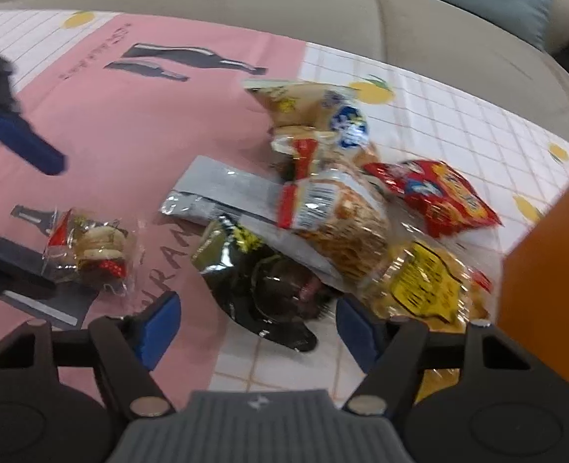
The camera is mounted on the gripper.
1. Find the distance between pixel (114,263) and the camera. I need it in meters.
It's about 0.196m away.
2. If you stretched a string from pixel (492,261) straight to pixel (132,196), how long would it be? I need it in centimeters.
Best guess: 30.1cm.
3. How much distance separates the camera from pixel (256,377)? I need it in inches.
Pixel (256,377) sits about 7.8in away.
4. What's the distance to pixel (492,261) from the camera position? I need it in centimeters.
That's 28.6cm.
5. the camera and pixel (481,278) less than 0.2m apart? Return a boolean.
false
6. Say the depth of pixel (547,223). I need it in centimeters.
Around 23.0cm.
